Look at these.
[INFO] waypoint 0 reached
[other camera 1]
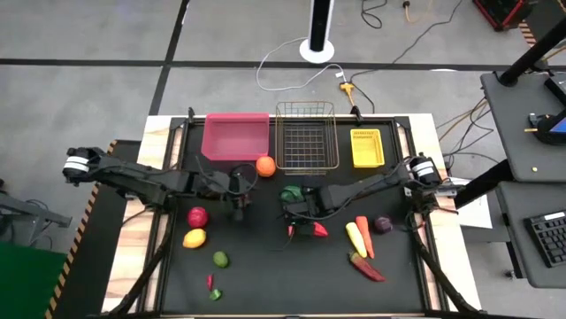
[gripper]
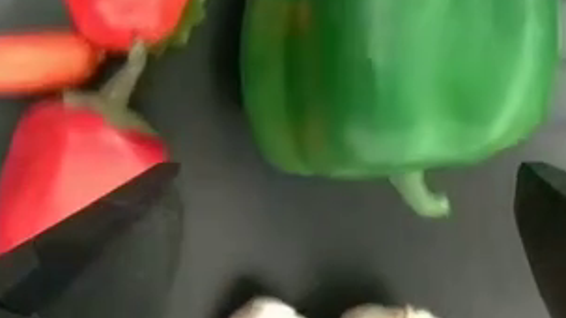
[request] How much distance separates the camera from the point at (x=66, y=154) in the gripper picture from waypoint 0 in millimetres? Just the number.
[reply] 147
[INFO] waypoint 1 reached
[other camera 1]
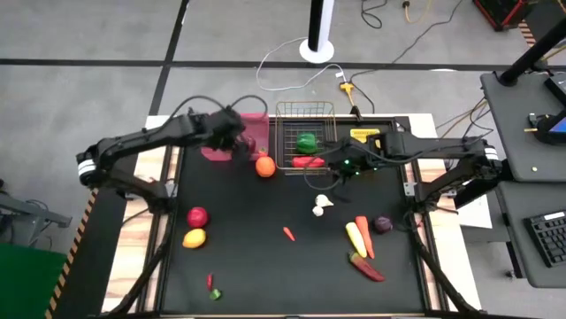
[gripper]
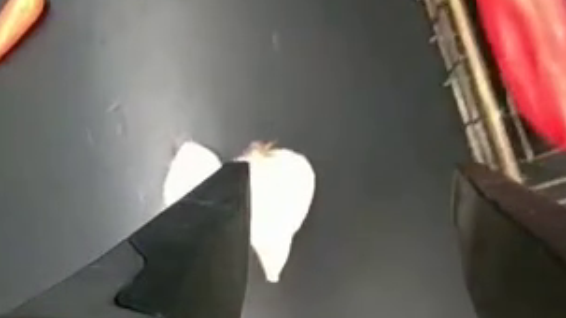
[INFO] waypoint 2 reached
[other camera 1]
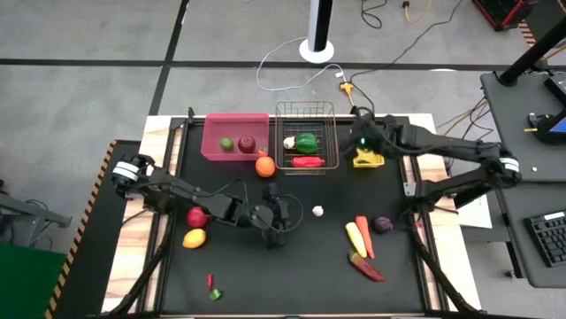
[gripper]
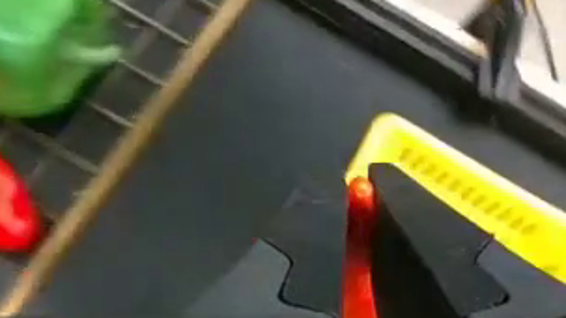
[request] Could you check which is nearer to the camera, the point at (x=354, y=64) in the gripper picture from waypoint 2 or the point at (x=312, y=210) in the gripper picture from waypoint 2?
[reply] point at (x=312, y=210) in the gripper picture from waypoint 2
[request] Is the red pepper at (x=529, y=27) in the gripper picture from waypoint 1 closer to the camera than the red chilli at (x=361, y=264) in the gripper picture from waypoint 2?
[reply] No.
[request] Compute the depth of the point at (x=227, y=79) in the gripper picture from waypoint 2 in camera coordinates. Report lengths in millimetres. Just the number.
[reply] 338
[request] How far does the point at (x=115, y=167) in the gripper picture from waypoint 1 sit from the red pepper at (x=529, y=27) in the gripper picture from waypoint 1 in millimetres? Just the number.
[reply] 227
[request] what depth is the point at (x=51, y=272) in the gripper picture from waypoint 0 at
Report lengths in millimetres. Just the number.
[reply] 70
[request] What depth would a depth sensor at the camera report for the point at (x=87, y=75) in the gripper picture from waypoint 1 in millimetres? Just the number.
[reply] 331
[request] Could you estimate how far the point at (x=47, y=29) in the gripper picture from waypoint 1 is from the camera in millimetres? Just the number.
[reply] 332
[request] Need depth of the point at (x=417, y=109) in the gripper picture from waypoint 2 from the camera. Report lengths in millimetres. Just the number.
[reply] 353
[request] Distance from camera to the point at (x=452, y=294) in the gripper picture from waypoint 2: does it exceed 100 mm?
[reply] No.
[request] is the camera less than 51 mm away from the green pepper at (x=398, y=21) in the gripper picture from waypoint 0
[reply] No.
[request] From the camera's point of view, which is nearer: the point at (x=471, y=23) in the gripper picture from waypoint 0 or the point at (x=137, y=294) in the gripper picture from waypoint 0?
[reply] point at (x=137, y=294) in the gripper picture from waypoint 0
